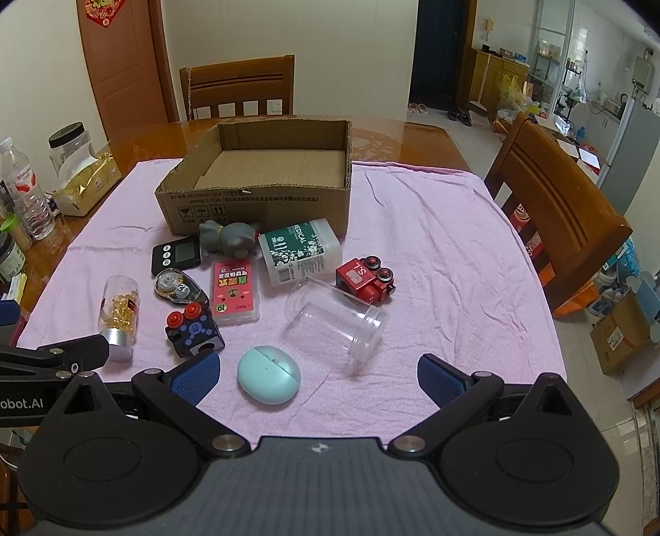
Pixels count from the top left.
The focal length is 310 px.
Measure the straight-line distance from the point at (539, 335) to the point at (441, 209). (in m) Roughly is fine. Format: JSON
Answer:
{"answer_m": 0.24}
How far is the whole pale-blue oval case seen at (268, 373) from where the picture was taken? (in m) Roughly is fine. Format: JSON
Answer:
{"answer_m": 0.26}
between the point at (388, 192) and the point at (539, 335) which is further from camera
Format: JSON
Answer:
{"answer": "point at (388, 192)"}
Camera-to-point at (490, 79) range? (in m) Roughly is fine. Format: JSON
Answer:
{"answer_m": 2.63}
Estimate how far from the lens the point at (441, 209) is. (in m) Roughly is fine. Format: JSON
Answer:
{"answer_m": 0.44}
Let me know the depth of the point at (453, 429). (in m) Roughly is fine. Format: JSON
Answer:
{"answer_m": 0.06}
